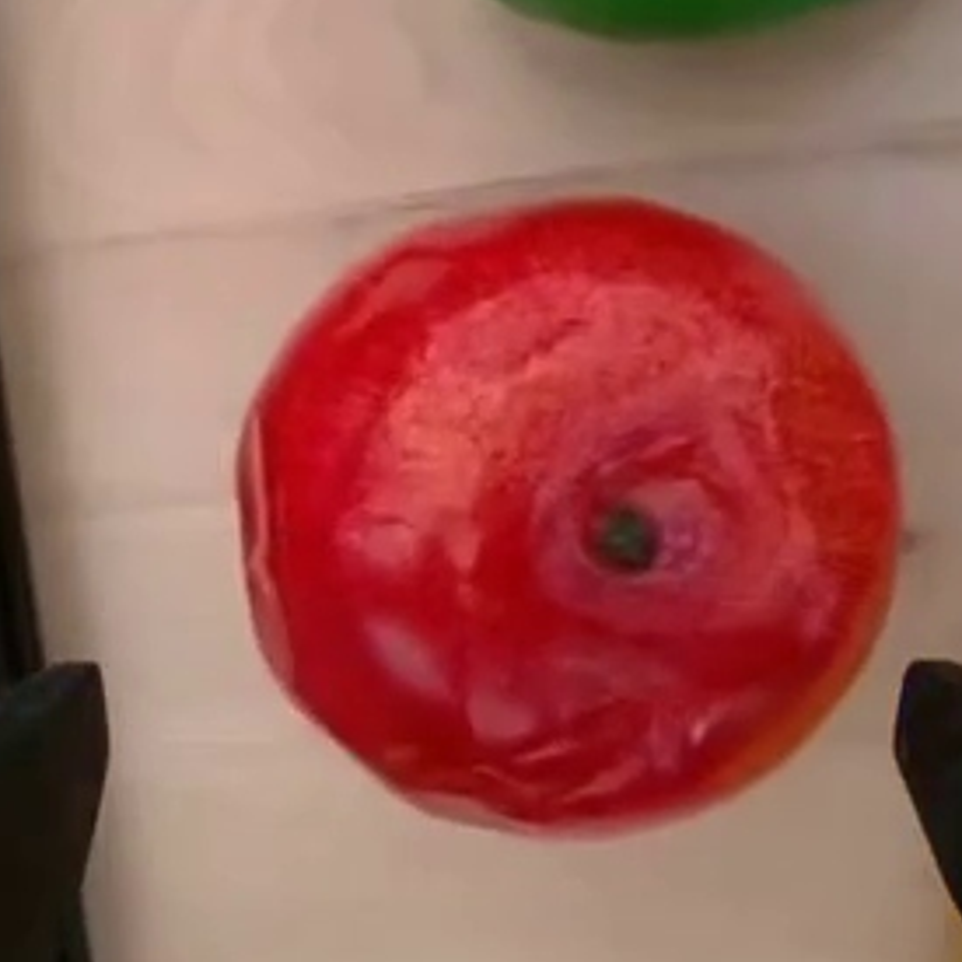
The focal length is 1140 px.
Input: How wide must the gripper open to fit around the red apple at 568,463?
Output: ~68 mm
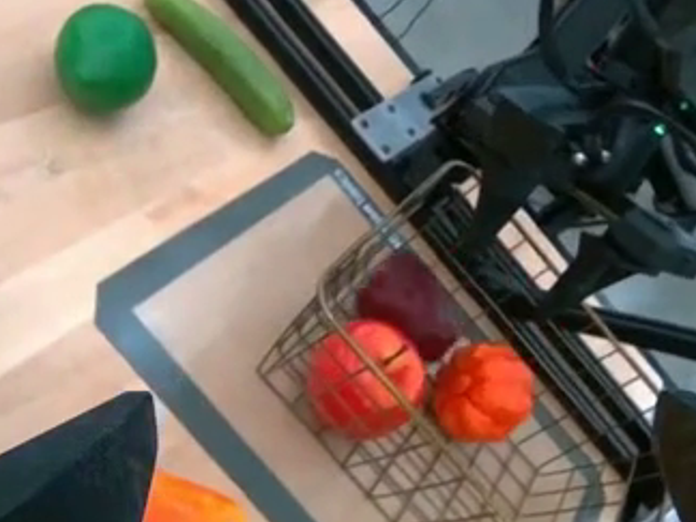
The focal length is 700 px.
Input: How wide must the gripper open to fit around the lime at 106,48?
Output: ~66 mm
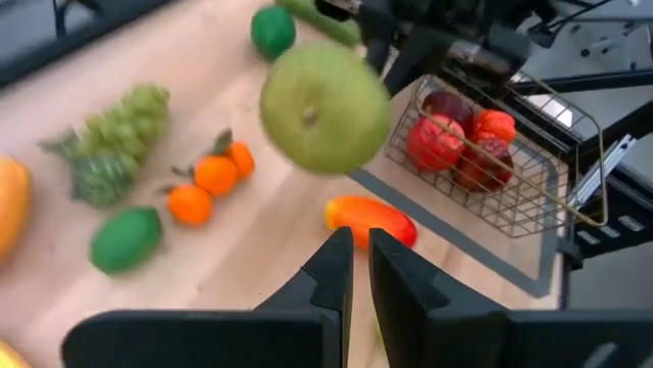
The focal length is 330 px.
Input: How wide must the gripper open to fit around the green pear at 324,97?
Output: ~76 mm
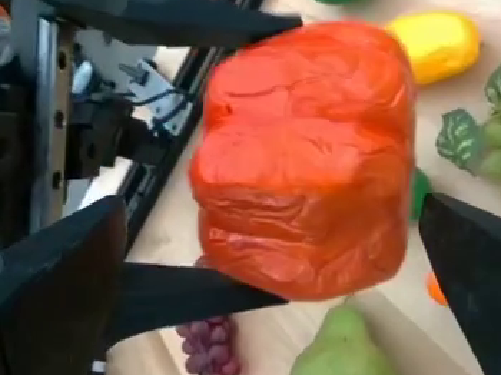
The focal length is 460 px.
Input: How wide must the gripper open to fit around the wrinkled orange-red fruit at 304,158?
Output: ~51 mm
